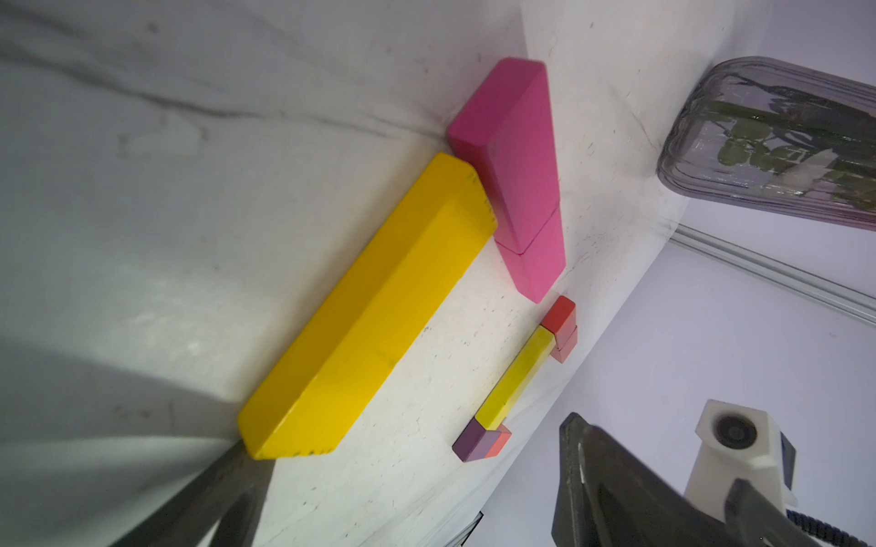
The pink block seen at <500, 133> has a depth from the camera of 3.2 in.
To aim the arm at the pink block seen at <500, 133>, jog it 0.7 in right and 3.2 in up.
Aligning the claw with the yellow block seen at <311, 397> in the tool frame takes 1.2 in left and 0.9 in up.
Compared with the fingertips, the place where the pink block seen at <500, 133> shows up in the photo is higher.
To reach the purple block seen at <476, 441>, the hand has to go right.
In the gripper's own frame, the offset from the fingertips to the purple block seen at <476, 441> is 1.4 in right, 5.2 in down and 3.7 in forward.
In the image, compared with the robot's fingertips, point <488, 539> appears lower.
